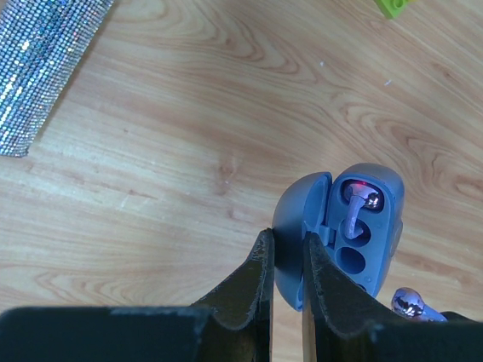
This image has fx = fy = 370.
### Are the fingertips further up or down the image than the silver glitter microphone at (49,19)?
down

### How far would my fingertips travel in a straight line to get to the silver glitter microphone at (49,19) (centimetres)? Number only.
17.3

